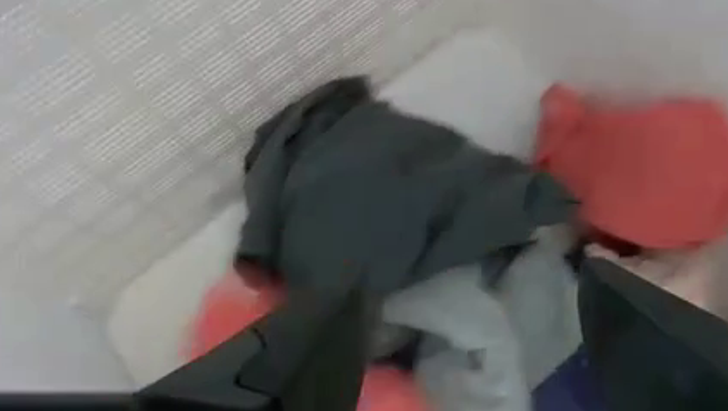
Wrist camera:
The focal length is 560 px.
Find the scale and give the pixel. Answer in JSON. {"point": null}
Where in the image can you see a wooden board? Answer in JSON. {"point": null}
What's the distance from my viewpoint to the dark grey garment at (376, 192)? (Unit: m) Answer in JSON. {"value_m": 0.272}
